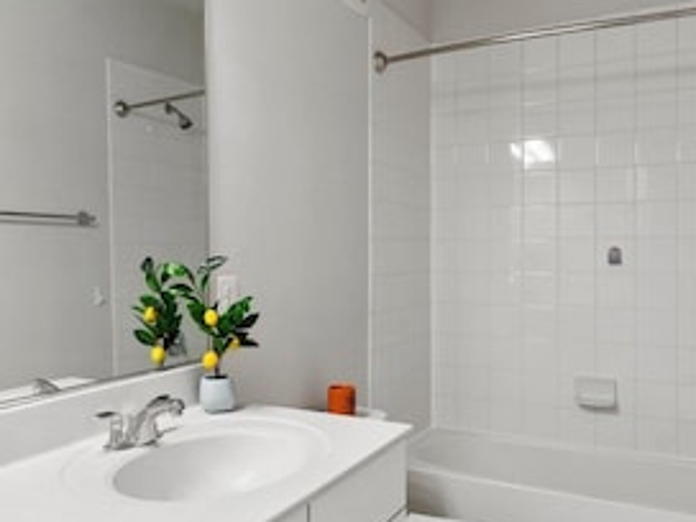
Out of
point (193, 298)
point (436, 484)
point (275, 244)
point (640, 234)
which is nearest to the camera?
point (193, 298)

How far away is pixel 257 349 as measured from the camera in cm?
190

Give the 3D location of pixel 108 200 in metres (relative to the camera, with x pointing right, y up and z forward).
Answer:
(-0.52, 0.13, 1.45)

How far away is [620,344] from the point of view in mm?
3055

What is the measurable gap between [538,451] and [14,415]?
2425 millimetres

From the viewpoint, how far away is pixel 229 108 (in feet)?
5.94

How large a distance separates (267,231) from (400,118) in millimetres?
1174

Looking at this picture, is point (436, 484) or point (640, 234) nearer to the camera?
point (436, 484)

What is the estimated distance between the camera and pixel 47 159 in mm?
1294

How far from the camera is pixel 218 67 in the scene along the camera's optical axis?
1.78m

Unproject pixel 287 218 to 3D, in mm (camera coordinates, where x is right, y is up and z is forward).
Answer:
(-190, 128, 2069)

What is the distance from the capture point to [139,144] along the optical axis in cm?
153

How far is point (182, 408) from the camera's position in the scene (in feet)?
5.01

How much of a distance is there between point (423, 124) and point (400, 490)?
2.03 m

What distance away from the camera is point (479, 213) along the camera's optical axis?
322cm

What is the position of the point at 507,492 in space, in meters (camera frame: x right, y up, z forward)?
(0.52, -0.77, 2.46)

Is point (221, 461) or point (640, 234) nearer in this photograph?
point (221, 461)

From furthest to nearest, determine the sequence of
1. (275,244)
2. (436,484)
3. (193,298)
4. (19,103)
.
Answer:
(436,484) > (275,244) > (193,298) > (19,103)

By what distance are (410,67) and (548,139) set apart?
26.2 inches

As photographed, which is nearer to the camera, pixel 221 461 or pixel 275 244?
pixel 221 461

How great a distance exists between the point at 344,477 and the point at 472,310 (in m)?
2.13

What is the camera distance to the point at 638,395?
9.94 feet

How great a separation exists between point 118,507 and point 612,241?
2.53 m
